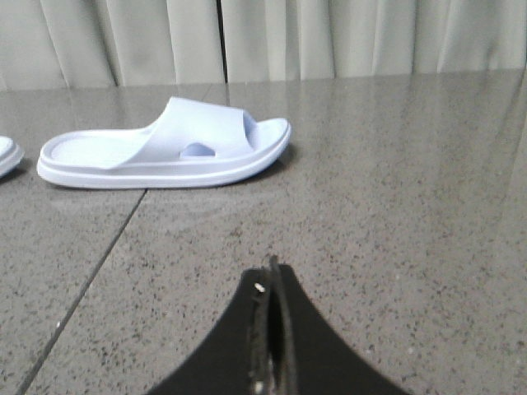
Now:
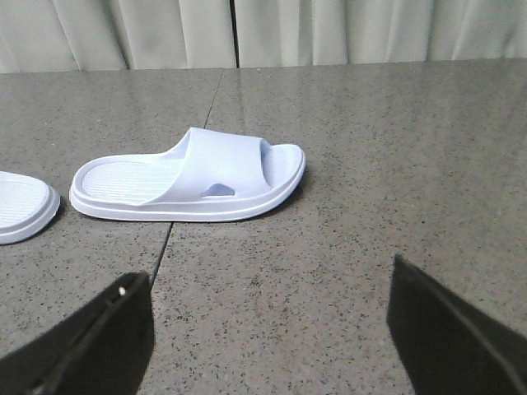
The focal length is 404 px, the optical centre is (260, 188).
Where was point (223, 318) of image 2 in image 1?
[196, 264]
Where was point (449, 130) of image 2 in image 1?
[439, 116]
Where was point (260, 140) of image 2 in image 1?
[243, 112]
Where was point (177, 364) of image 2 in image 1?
[137, 306]
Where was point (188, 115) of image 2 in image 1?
hidden
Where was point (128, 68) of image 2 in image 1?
[116, 85]
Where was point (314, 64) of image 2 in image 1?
[302, 79]
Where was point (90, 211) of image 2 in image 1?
[56, 178]
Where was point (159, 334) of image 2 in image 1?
[119, 280]
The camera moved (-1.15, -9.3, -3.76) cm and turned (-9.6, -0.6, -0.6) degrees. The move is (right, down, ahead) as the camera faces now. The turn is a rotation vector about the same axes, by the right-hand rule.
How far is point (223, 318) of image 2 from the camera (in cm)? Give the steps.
Match in image 1: (196, 264)
Lens distortion: small
Corrected for the turn = (196, 264) rotated by (9.6, 0.6, 0.6) degrees = (201, 195)
Parallax in y = 195 − 318 = -123 px
Pixels from centre = 195 − 188 = 7 px
Depth = (focal length × move down − pixels from centre × move ahead) ÷ parallax = (404 × (-9.3) − 7 × (-3.76)) ÷ (-123) = (-3757.2 − (-26.32)) ÷ (-123) = -3730.88 ÷ (-123) = 30.3 cm
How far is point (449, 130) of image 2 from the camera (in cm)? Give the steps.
Match in image 1: (439, 116)
Lens distortion: small
Corrected for the turn = (439, 116) rotated by (9.6, 0.6, 0.6) degrees = (454, 45)
Parallax in y = 45 − 130 = -85 px
Pixels from centre = 45 − 188 = -143 px
Depth = (focal length × move down − pixels from centre × move ahead) ÷ parallax = (404 × (-9.3) − (-143) × (-3.76)) ÷ (-85) = (-3757.2 − 537.68) ÷ (-85) = -4294.88 ÷ (-85) = 50.5 cm
